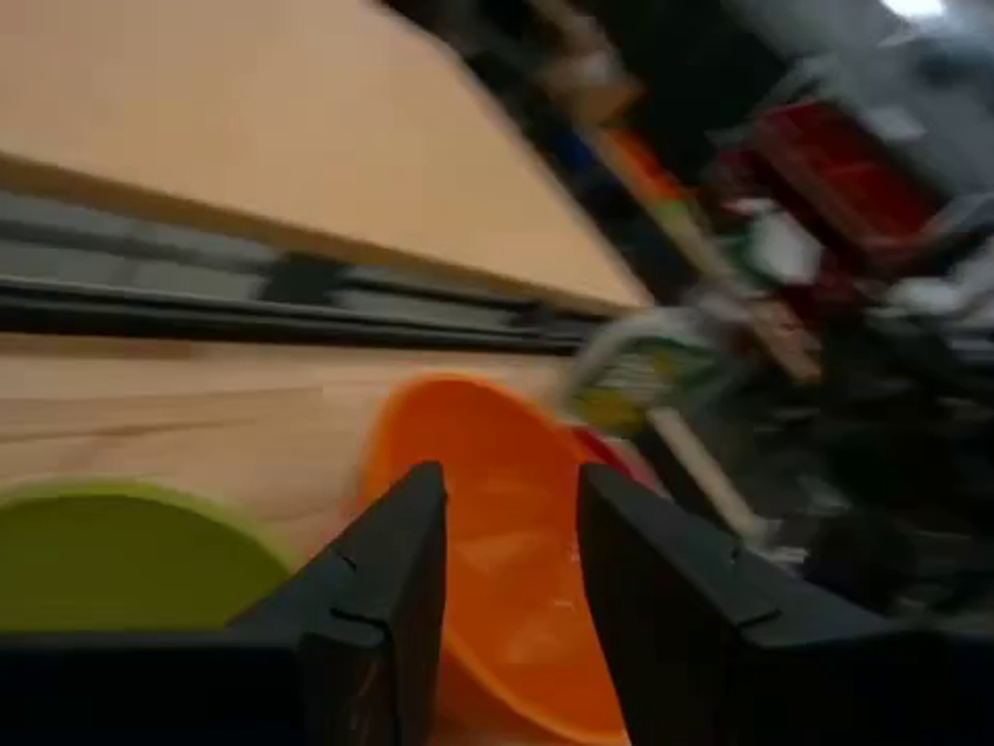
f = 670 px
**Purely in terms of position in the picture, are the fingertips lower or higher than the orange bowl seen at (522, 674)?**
The fingertips are higher in the picture.

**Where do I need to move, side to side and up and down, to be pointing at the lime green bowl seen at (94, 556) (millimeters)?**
Move 143 mm left and 87 mm down.

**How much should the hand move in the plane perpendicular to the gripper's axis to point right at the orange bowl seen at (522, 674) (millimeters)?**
Jog 24 mm right and 229 mm down.

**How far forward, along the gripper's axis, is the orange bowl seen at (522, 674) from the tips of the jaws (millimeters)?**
About 201 mm along the axis.

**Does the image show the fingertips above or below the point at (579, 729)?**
The fingertips appear above the point at (579, 729) in the image.

